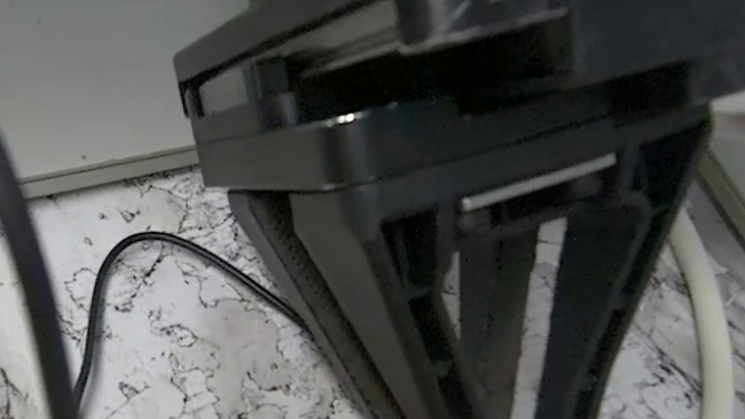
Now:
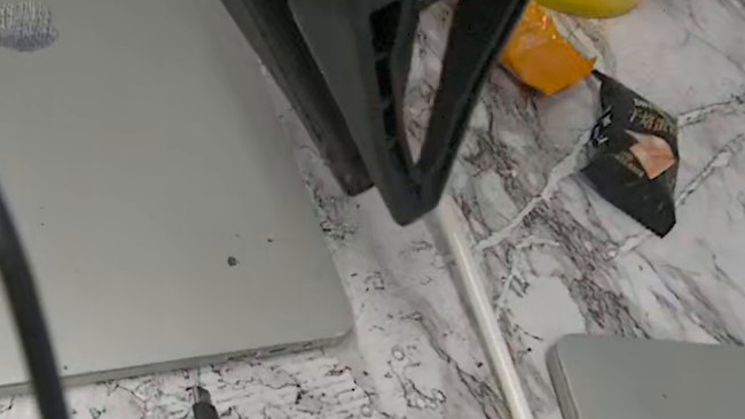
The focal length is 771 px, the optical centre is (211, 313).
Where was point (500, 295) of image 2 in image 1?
hidden
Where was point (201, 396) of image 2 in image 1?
hidden
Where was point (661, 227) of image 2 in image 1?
out of view
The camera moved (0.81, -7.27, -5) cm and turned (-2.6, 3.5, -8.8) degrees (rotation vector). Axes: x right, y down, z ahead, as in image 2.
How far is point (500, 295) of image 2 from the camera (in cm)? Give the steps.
Match in image 1: hidden, so can't triangulate
Depth by eye ≈ 35.3 cm
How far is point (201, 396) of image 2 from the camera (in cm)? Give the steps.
Match in image 1: hidden, so can't triangulate
Depth by eye ≈ 28.3 cm
